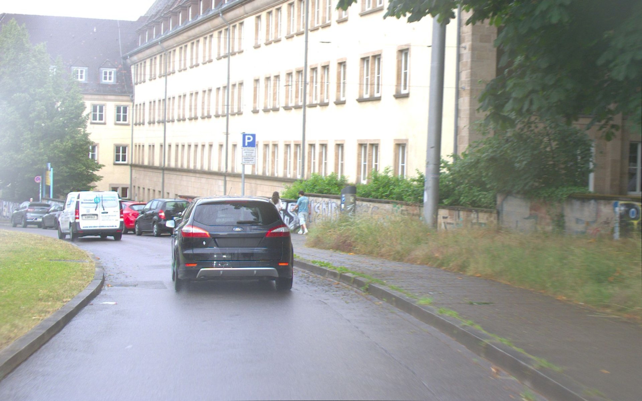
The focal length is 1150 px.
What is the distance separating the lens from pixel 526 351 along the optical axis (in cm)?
1003

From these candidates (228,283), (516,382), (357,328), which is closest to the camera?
(516,382)

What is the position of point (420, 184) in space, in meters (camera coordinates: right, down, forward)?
(3.74, -0.43, 42.07)

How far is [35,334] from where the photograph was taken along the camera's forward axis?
445 inches

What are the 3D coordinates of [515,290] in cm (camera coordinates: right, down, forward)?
(274, 131, 1600)

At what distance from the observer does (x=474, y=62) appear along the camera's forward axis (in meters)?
41.5

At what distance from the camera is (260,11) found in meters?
69.4

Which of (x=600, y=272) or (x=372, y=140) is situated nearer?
(x=600, y=272)

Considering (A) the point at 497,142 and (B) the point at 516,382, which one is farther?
(A) the point at 497,142

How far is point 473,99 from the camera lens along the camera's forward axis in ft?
136

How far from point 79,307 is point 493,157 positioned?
2082cm

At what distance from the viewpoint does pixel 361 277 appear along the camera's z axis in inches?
727

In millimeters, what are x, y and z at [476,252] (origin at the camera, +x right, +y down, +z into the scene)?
(2797, 992, 20258)

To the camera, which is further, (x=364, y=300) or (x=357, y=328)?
(x=364, y=300)

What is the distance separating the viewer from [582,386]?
26.9 ft

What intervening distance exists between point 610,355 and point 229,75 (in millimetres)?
69201

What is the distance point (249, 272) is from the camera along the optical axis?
16374mm

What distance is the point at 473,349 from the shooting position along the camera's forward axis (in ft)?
36.3

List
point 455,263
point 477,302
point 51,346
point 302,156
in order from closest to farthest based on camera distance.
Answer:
point 51,346 < point 477,302 < point 455,263 < point 302,156

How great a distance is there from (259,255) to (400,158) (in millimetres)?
32094

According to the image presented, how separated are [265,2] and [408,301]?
54.8 m

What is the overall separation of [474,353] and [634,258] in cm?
657

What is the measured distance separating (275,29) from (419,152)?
23088 millimetres
